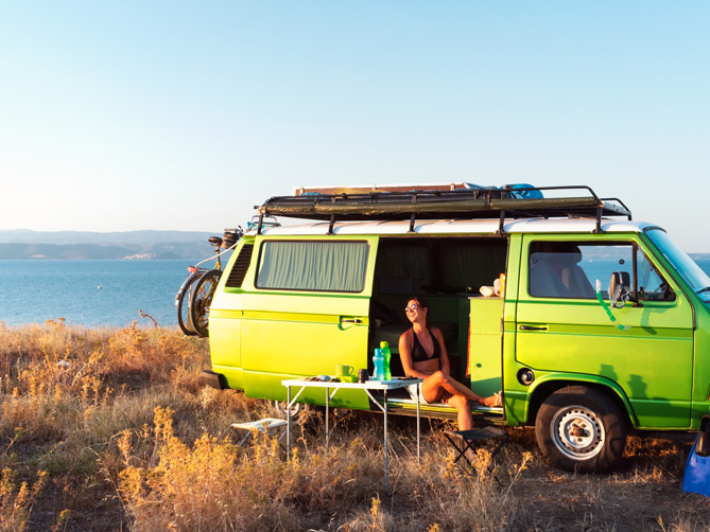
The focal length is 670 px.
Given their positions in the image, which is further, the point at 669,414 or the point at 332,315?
the point at 332,315

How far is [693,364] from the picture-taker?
5.94m

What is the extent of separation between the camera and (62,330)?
13956 millimetres

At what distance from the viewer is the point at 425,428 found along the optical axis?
8.21 meters

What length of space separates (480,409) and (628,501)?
1.66 m

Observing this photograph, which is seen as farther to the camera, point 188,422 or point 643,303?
point 188,422

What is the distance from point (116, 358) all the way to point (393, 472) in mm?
7301

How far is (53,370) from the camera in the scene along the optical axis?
398 inches

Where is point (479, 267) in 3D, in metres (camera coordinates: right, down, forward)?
(1.75, 0.02, 9.49)

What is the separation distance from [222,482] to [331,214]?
12.0 feet

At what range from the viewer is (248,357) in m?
7.83

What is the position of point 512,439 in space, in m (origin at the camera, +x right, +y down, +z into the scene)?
(1.77, 1.95, 7.67)

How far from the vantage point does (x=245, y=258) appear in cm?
837

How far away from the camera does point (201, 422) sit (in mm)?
7878

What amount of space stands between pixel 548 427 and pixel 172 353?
25.9 ft

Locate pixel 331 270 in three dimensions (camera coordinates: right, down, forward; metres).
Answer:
(-0.26, 0.05, 7.61)

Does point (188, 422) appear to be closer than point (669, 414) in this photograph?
No

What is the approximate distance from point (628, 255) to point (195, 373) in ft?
22.6

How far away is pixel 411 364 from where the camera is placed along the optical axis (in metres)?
7.15

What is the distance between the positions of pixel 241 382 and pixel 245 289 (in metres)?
1.08

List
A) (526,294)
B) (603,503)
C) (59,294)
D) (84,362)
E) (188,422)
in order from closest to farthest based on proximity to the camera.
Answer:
(603,503) → (526,294) → (188,422) → (84,362) → (59,294)

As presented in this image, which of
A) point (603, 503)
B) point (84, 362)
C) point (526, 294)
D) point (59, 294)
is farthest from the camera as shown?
point (59, 294)

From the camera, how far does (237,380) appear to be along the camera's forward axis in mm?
7972
